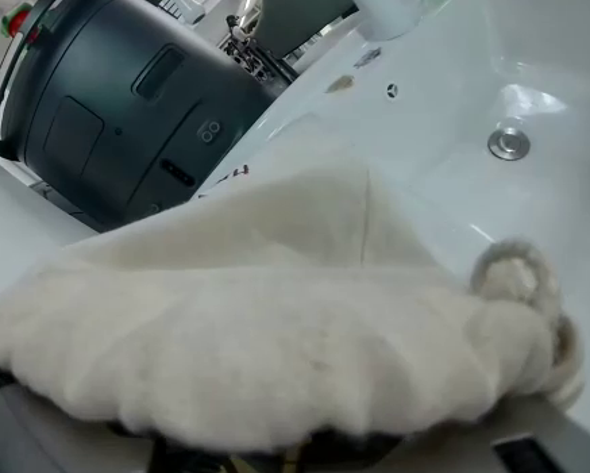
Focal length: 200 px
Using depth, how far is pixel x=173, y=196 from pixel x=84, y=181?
230 millimeters.
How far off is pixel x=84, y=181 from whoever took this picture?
304 millimeters.
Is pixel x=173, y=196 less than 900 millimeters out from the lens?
Yes.
